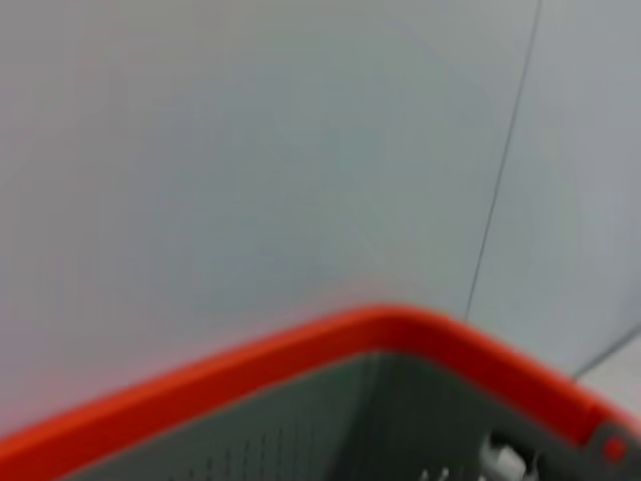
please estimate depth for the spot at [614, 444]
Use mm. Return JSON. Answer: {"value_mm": 266}
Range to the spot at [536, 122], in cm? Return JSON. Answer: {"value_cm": 36.2}
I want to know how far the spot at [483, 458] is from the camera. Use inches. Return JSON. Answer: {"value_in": 12.4}
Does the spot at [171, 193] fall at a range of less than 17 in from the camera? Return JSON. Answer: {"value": true}
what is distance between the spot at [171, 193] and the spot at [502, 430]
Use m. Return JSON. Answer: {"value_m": 0.200}
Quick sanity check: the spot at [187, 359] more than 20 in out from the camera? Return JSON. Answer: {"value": false}
